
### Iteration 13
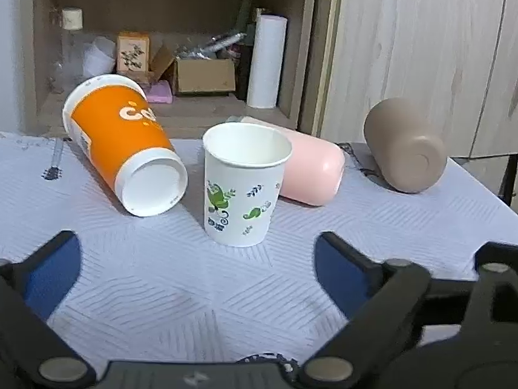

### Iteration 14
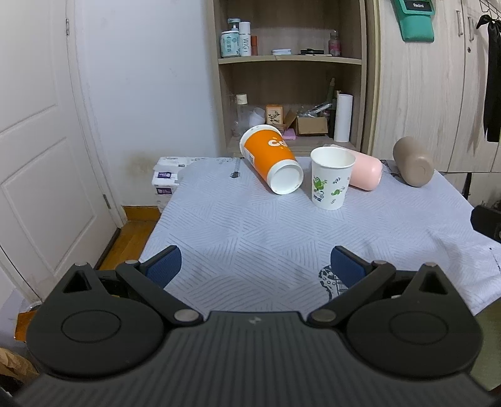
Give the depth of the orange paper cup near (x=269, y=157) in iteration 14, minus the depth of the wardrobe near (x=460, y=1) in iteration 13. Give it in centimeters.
-33.1 cm

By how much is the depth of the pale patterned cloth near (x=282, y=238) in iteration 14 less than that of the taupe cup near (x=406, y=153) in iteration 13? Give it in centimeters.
11.7 cm

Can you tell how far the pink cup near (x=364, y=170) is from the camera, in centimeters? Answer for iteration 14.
approximately 36.7 cm

